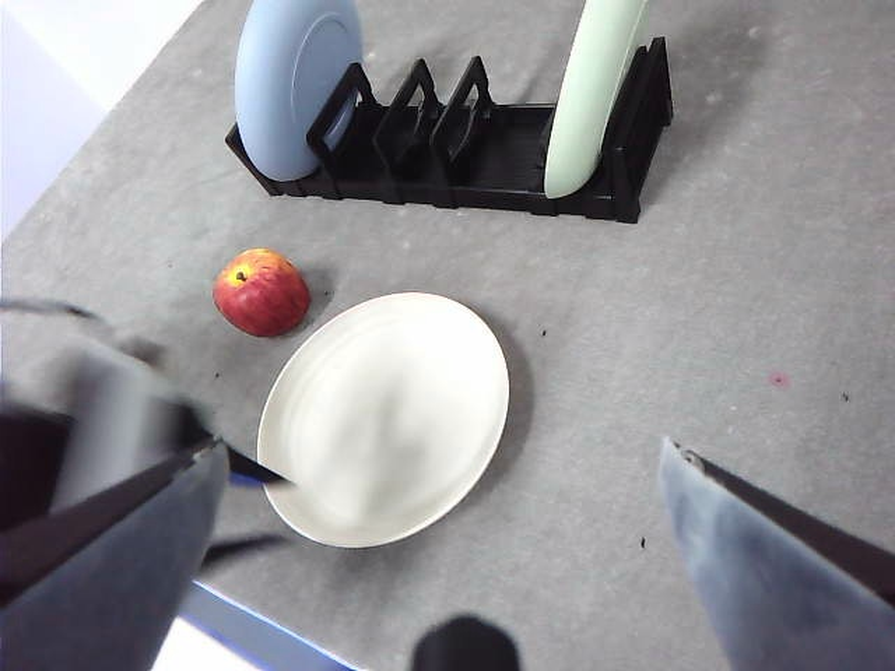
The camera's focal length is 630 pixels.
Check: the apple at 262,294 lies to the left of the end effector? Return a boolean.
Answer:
True
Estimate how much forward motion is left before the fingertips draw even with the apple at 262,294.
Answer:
~38.5 cm.
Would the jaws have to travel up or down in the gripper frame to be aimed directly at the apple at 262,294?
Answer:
Down.
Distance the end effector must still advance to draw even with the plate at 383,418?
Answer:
~31.2 cm.
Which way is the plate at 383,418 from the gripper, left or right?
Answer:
Left.
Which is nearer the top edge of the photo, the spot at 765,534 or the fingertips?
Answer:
The fingertips.
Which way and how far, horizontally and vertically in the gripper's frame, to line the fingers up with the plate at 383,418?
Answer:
Left: 5.7 cm / down: 16.4 cm.
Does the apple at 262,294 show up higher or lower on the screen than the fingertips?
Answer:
Higher.
